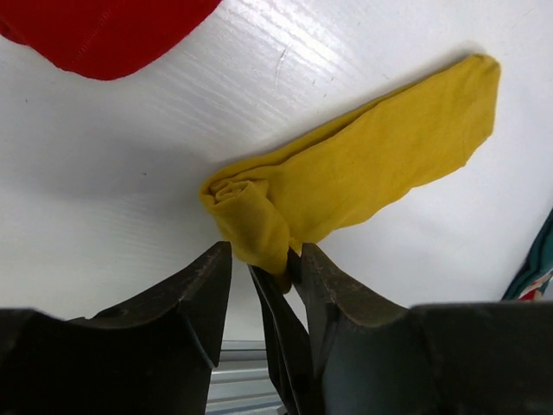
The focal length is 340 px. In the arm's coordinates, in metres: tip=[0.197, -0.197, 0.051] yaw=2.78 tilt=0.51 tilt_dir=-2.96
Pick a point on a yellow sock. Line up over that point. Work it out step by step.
Yellow sock: pixel (281, 199)
Going straight down, the gripper lands at: (249, 223)
Error right in the image ≈ 0.026 m
Error up in the image ≈ -0.004 m
Image right, in the arm's axes = (cos(yaw), sin(yaw)) = (cos(2.78), sin(2.78)) = (-0.935, 0.354)
Image up, in the arm's axes = (-sin(yaw), cos(yaw)) = (-0.354, -0.935)
Move = error right × image right + error up × image up = 0.026 × (-0.935, 0.354) + (-0.004) × (-0.354, -0.935) = (-0.023, 0.013) m
Goal = tip + move = (0.197, -0.197) + (-0.023, 0.013) = (0.174, -0.184) m
Distance to move = √((-0.023)² + 0.013²) = 0.026 m
Already lined up (within 0.02 m)? 0.026 ≥ 0.02, so no
